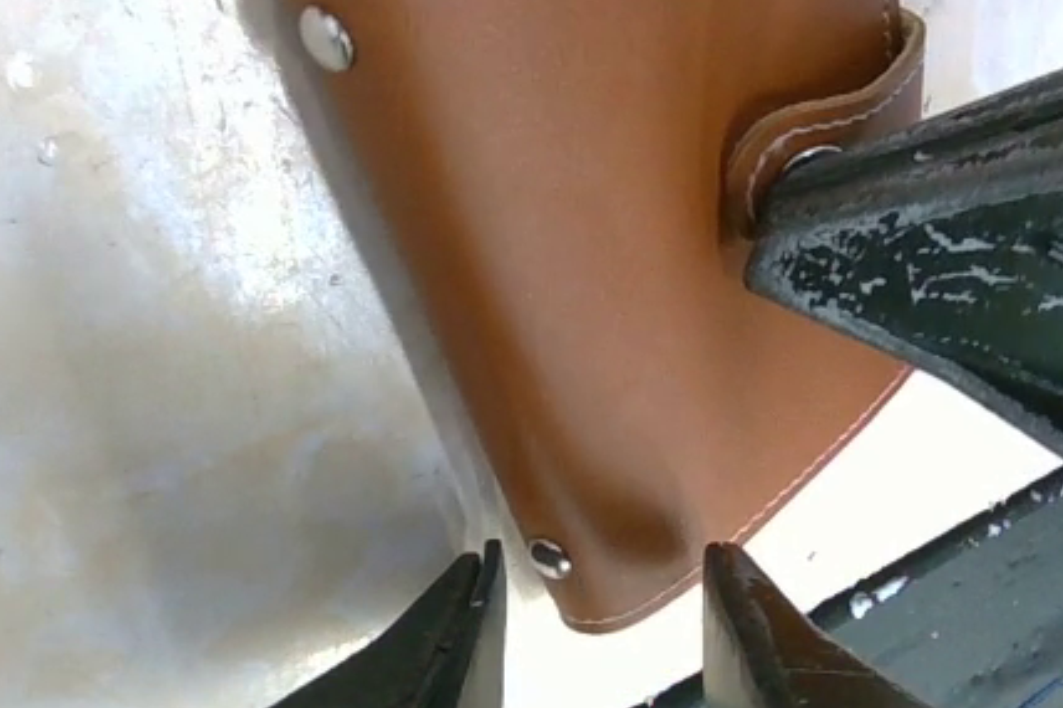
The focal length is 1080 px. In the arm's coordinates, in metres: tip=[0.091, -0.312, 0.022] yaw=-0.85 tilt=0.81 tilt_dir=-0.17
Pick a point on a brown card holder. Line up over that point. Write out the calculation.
Brown card holder: at (607, 26)
Spot straight below the gripper: (598, 569)
Gap right in the image ~ -0.002 m
Gap up in the image ~ 0.071 m
Image right, in the arm's axes = (cos(yaw), sin(yaw)) = (cos(-0.85), sin(-0.85)) = (0.660, -0.751)
Image up, in the arm's axes = (-sin(yaw), cos(yaw)) = (0.751, 0.660)
Move = gap right * image right + gap up * image up = -0.002 * (0.660, -0.751) + 0.071 * (0.751, 0.660) = (0.052, 0.048) m
Goal = tip + move = (0.091, -0.312) + (0.052, 0.048) = (0.143, -0.264) m
Distance to move = sqrt(0.052**2 + 0.048**2) = 0.071 m
Lined up to begin with (within 0.02 m)? 0.071 >= 0.02, so no
